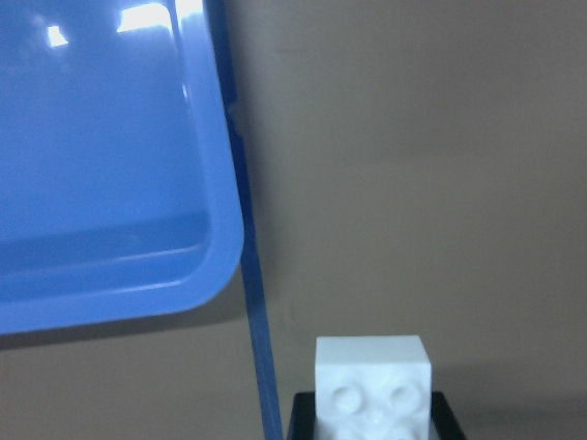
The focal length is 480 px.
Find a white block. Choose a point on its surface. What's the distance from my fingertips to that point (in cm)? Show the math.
Where the fingertips would meet: at (368, 421), depth ≈ 16.0 cm
White block: at (371, 378), depth ≈ 13.2 cm
Forward = object depth − fingertip depth = 13.2 − 16.0 = -2.8 cm
Right of the fingertips ≈ -0.1 cm
Down from the fingertips ≈ -2.2 cm
Total distance = √(forward² + right² + down²) = √((-2.8)² + (-0.1)² + (-2.2)²) = 3.6 cm
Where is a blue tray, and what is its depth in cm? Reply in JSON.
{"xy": [120, 216], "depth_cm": 24.3}
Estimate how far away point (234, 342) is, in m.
0.248
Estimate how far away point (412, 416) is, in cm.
13.3
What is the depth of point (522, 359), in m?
0.237
